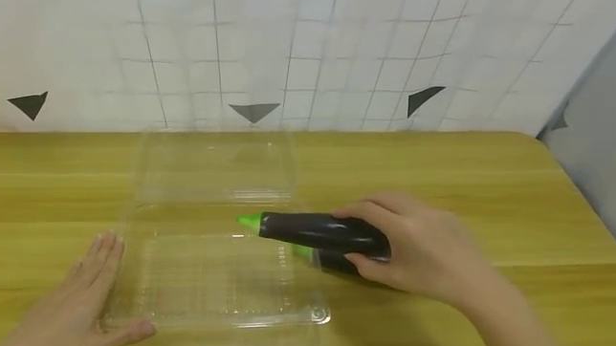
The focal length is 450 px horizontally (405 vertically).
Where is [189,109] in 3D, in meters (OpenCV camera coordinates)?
(-0.179, -0.107, 0.670)

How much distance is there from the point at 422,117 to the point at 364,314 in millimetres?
377

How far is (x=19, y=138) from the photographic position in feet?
2.183

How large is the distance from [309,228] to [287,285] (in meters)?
0.124

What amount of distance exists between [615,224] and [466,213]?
200 mm

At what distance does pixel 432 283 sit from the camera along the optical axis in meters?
0.382

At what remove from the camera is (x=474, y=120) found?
0.768m

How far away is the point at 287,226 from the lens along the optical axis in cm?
45.2

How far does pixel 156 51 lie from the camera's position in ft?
1.861

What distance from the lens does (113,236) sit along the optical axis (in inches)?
19.33

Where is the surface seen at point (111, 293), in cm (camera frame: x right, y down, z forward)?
(-19.5, 13.3, 44.0)

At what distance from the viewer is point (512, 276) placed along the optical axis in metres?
0.621

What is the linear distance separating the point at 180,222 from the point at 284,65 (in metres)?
0.276

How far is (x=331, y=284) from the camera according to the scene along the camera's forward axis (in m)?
0.550

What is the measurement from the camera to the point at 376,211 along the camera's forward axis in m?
0.411

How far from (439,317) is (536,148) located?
0.412 metres

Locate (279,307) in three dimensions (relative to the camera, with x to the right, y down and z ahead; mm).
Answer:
(-34, 169, 525)
